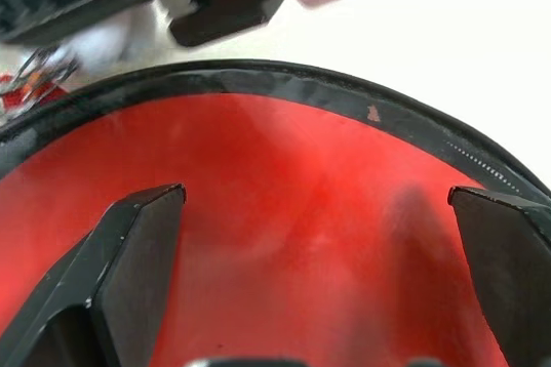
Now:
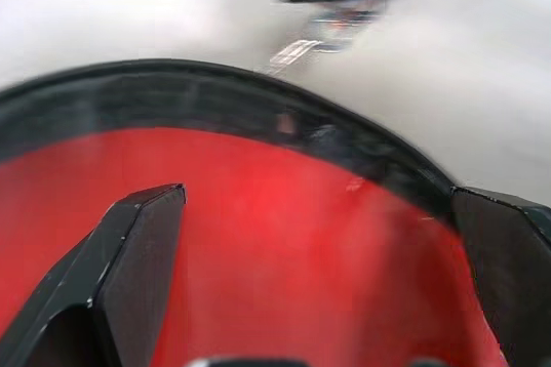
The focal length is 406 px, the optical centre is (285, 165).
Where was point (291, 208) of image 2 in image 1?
[362, 181]
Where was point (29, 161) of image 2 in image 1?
[129, 116]
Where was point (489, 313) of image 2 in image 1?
on the gripper
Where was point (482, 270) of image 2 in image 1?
on the gripper
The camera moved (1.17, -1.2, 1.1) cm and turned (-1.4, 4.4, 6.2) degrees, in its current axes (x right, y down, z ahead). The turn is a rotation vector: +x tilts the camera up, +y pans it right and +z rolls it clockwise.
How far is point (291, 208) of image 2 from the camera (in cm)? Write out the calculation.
In image 1: (362, 181)
Lens distortion: small
Corrected for the turn = (362, 181) rotated by (1.4, -4.4, -6.2) degrees = (331, 164)
Shift in y = 164 - 208 = -44 px
Pixels from centre = 164 - 165 = -1 px
Depth = (focal length × move down - pixels from centre × move ahead) / shift = (406 × (-1.2) - (-1) × 1.1) / (-44) = (-487.2 - (-1.1)) / (-44) = -486.1 / (-44) = 11.0 cm
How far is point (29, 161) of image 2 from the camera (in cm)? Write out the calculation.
In image 1: (129, 116)
Lens distortion: small
Corrected for the turn = (129, 116) rotated by (1.4, -4.4, -6.2) degrees = (86, 124)
Shift in x = 86 - 29 = 57 px
Pixels from centre = 86 - 285 = -199 px
Depth = (focal length × move right - pixels from centre × move ahead) / shift = (406 × 1.17 - (-199) × 1.1) / 57 = (475.02 - (-218.9)) / 57 = 693.92 / 57 = 12.2 cm
